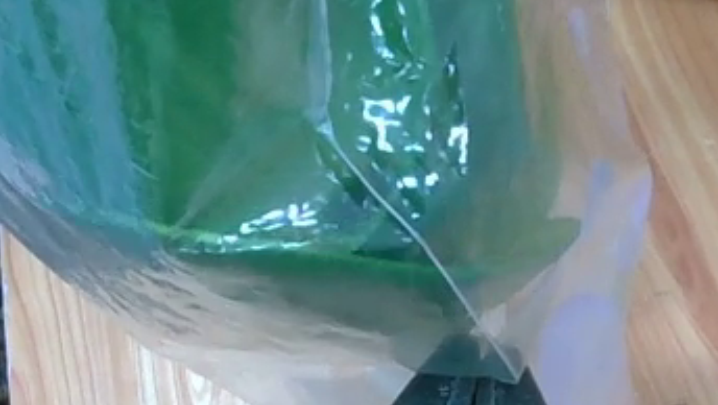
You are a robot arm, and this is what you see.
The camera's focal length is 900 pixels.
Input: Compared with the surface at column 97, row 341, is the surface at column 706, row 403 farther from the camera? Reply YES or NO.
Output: NO
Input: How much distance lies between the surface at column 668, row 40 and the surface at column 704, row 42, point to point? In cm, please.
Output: 1.5 cm
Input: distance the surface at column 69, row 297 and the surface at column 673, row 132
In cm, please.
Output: 25.6 cm
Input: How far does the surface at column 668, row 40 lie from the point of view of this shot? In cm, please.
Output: 38.0 cm
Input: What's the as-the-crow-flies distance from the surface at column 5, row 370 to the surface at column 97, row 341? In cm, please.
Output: 3.9 cm
